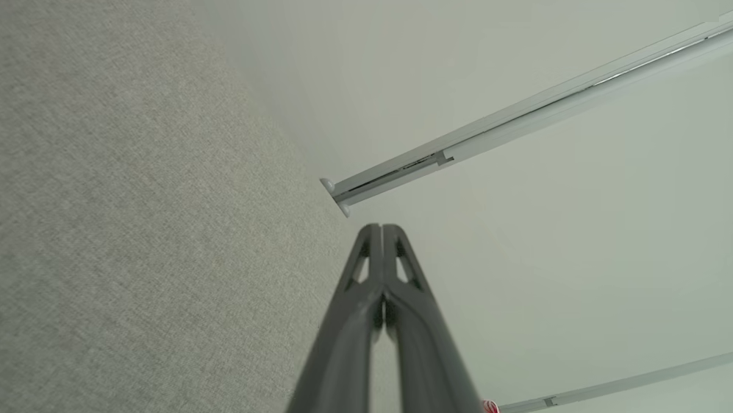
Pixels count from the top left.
Is it the spot at <84, 61> or the spot at <376, 194> that's farther from the camera?
Answer: The spot at <376, 194>.
I want to know how far the spot at <548, 12> is from the camera. Answer in inches. Roughly is fine.
Answer: About 24 inches.
Estimate, in the real 3D scene, the distance from the spot at <290, 160> to the spot at <548, 12>. Answer in inches. Roughly is fine.
Answer: About 21 inches.
Could you check which is nearer to the camera, the spot at <116, 196> or the spot at <118, 22>?
Answer: The spot at <116, 196>.
What's the camera's distance to the spot at <290, 160> (inches)? Roughly is fine.
Answer: About 16 inches.
In this photo, does the spot at <159, 120> lie less than 4 inches from the point the shot was taken from?
Answer: No.
Based on this photo, what's the distance between the spot at <376, 194> and the spot at <116, 196> (inches)? Roughly is fine.
Answer: About 26 inches.
Checking: how far is the spot at <118, 22> from the spot at <84, 61> (inches)? Roughly is fine.
Answer: About 2 inches.
